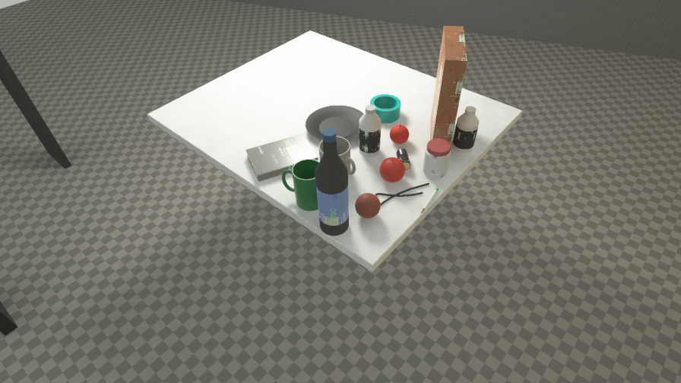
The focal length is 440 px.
How far away does pixel 432,177 sit from the point where this was shot? Reply in plain English. The camera is separated from pixel 432,177 by 1.24 m.
What's the spatial distance between the box @ 448,83 and the battery @ 403,157? Reply in plain English. Straight-line distance, the box @ 448,83 to the battery @ 403,157: 0.25 m.
Would you say the bottle @ 466,131 lies more than 2 m from where the camera is? True or false? false
Camera distance of the box @ 448,83? Reply in plain English. The range from the camera to the box @ 448,83 is 1.13 m.
Tell me which of the mug @ 304,186 and pixel 384,112 sits nearer to the lens. Reply in plain English. From the camera's viewpoint, the closer of the mug @ 304,186 and pixel 384,112 is the mug @ 304,186.
camera to pixel 444,139 distance pls
Reply in plain English. From the viewpoint of this photo, pixel 444,139 is 1.25 m away.
